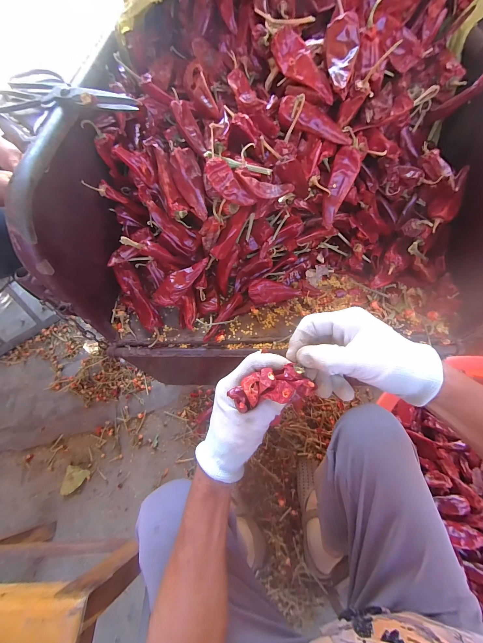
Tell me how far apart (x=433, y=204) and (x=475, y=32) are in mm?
216

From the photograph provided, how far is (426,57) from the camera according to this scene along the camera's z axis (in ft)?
1.137

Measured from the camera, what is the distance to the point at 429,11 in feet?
1.121

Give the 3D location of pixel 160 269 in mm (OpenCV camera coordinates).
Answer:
(-126, -82, 406)

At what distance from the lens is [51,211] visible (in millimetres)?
278

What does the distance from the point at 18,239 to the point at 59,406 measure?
686 millimetres

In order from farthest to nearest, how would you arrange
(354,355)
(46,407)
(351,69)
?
1. (46,407)
2. (351,69)
3. (354,355)

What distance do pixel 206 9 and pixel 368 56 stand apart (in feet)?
0.760

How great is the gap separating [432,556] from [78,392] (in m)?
0.843

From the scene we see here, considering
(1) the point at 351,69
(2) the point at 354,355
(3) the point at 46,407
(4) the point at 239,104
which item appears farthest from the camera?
(3) the point at 46,407

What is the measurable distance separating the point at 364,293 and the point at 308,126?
0.246 m

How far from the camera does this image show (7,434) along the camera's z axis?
2.372 feet

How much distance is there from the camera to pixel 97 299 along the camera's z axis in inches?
14.48

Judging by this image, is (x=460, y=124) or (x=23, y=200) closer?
(x=23, y=200)

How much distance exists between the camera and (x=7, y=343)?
80.3cm

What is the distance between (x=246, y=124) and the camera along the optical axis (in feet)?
1.051

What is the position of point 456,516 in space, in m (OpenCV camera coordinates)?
(0.376, 0.342, 0.456)

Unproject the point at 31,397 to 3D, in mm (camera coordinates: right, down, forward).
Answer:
(-613, 220, 759)

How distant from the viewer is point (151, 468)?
2.324 ft

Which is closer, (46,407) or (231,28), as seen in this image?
(231,28)

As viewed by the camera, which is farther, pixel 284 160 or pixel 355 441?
pixel 355 441

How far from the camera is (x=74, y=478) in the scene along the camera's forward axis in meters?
0.687

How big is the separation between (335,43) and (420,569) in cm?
63.1
